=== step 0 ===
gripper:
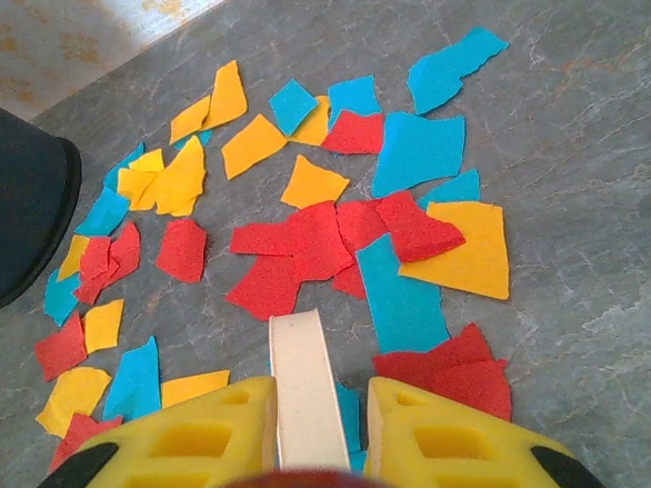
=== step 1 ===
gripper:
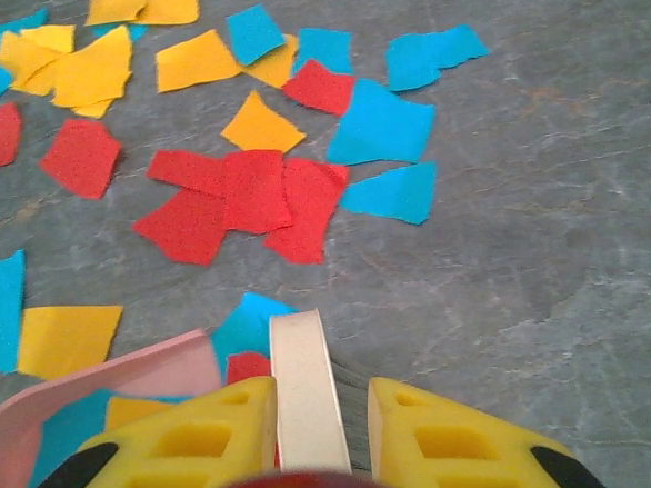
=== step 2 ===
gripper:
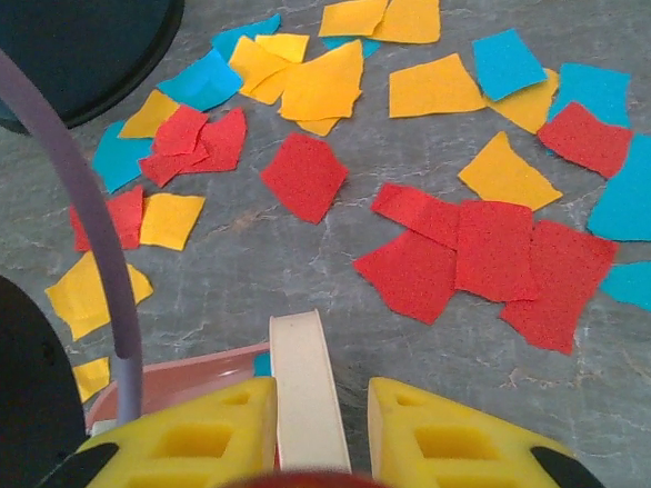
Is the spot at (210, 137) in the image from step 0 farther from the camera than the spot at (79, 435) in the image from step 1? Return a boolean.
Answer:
True
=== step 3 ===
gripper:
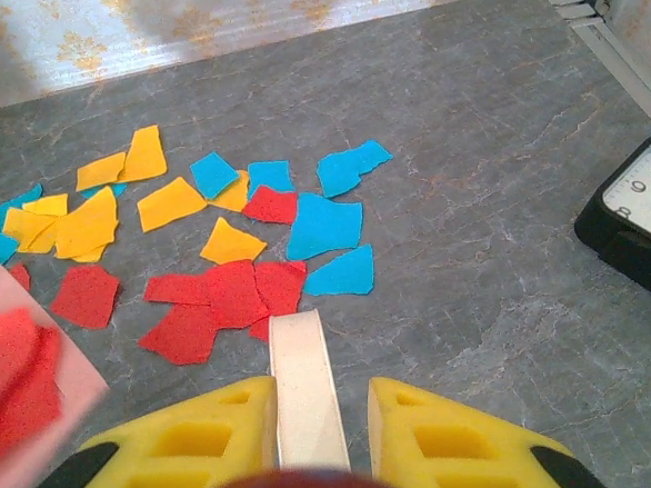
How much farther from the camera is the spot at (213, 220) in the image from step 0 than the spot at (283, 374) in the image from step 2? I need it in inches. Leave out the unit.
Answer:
8.3
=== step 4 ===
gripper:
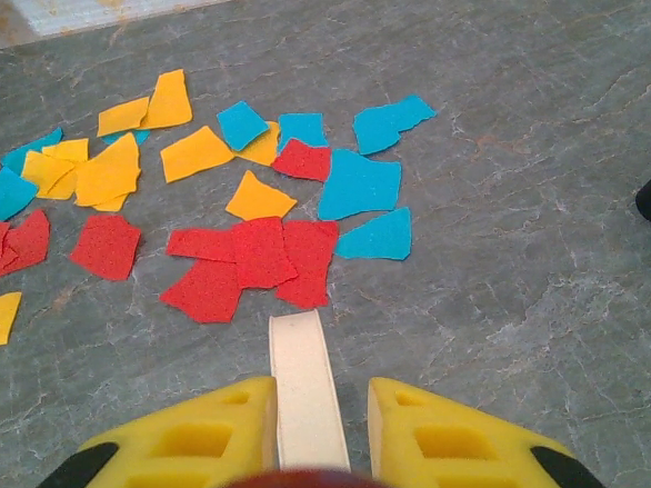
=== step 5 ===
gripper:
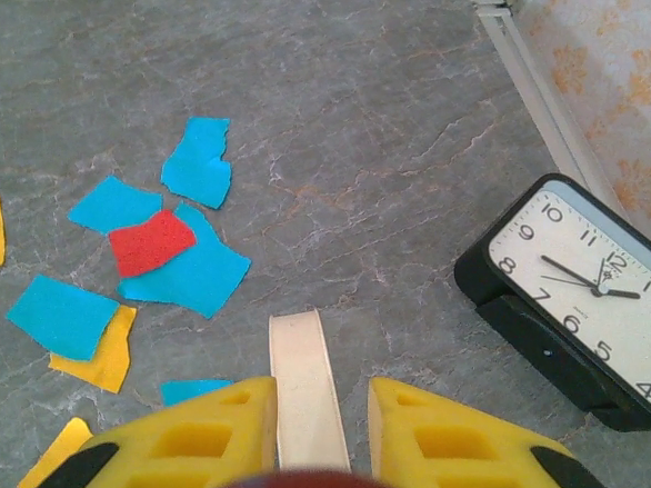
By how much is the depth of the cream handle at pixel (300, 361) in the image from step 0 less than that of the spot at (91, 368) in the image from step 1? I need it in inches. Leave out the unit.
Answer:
3.0
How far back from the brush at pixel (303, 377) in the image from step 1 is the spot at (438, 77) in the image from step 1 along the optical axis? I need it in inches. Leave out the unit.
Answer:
5.4
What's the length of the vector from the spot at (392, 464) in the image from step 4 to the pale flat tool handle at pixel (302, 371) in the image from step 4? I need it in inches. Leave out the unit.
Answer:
3.9
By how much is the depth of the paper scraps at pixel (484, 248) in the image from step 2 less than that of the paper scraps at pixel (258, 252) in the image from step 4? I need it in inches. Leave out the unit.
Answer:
3.2
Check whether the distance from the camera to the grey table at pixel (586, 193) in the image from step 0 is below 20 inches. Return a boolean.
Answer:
True
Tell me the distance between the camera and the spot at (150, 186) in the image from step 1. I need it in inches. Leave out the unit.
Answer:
11.6
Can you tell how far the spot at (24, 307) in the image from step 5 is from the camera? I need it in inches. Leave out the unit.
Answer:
10.0
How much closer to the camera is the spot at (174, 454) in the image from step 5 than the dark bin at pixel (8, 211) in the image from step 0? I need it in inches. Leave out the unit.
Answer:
14.1
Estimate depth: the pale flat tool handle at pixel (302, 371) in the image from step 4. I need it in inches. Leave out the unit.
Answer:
6.4
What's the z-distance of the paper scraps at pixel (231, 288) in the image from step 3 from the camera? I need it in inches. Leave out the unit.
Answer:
14.0
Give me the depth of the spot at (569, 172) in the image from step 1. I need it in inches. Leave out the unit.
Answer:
10.6
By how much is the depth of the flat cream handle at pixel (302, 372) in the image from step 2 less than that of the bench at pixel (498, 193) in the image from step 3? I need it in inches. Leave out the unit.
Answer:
8.2
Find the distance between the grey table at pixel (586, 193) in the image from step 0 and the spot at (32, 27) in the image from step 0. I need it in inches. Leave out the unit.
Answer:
24.2
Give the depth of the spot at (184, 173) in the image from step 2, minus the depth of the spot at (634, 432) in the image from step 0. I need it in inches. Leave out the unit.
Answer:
5.2
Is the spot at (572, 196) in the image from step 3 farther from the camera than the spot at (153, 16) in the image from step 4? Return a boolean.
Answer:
False
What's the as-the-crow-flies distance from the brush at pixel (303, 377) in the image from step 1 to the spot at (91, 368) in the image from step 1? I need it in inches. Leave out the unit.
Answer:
5.7
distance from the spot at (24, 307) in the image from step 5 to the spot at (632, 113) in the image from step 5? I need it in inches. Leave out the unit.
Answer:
18.8
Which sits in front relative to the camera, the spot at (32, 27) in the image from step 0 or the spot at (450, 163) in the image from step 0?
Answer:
spot at (450, 163) in the image from step 0
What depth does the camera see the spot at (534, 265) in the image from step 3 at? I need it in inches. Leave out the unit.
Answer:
13.1
